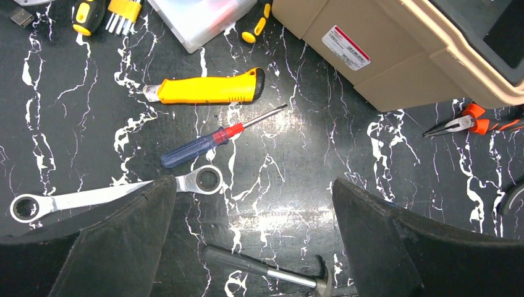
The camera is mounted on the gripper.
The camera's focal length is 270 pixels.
> Euclidean distance, fingertips → the yellow utility knife?
19.1 centimetres
> left or right to line up w/ the small hammer?
Right
> Estimate how much forward motion is left before the fingertips draw level with the small hammer.
1.2 centimetres
> Does aligning the hand with the blue-handled screwdriver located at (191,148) involve moving right? Reply YES or NO.
NO
> Depth to the blue-handled screwdriver, please.
30.8 centimetres
